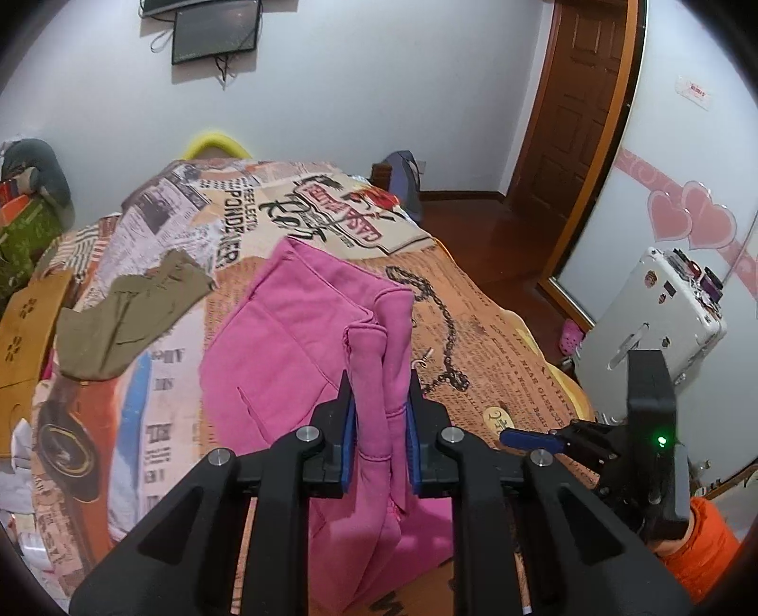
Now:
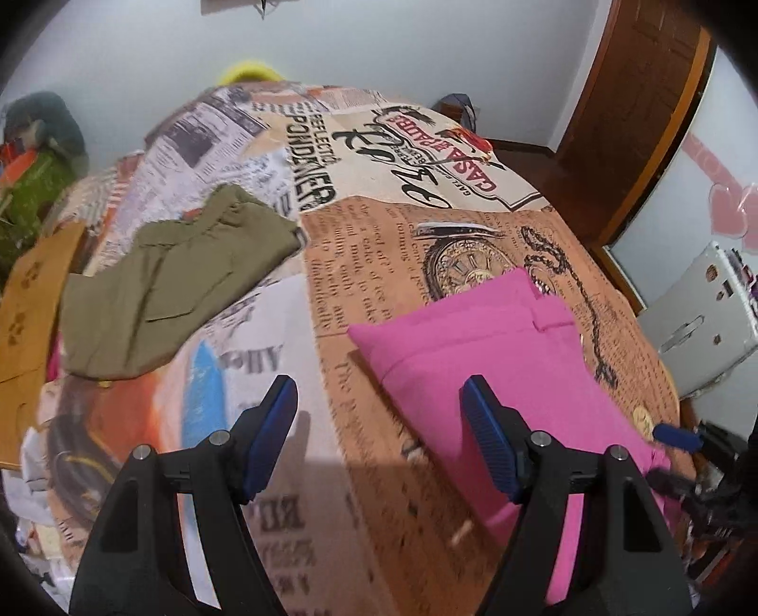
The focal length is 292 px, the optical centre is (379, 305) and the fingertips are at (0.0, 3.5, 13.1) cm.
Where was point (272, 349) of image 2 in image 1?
[179, 350]
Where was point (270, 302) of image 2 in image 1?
[184, 324]
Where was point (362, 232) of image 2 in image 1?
[244, 282]
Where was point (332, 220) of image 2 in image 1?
[230, 274]
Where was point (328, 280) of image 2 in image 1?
[217, 312]
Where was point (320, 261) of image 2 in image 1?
[215, 301]
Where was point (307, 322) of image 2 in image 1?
[201, 336]
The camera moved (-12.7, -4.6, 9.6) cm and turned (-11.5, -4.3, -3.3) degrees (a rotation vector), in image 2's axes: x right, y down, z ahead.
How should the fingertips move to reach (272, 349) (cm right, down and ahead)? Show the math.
Same point in image 1: (179, 350)
Lens distortion: too large to triangulate
Depth by eye ≈ 17.8 cm
Right of the camera ≈ -6.9 cm
Down from the camera ≈ 2.9 cm
Offset = (right, down, depth) - fingertips = (-6.9, 2.9, 17.8) - (0.0, 3.5, 13.1) = (-6.9, -0.6, 4.7) cm
Would the fingertips close on that exact spot? no
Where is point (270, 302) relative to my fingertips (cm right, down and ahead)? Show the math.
Same point in image 1: (184, 324)
Lens distortion: too large to triangulate
Depth by eye ≈ 19.8 cm
Right of the camera ≈ -7.8 cm
Down from the camera ≈ -0.3 cm
Offset = (right, down, depth) - fingertips = (-7.8, -0.3, 19.8) - (0.0, 3.5, 13.1) = (-7.8, -3.8, 6.7) cm
Would the fingertips close on that exact spot? no
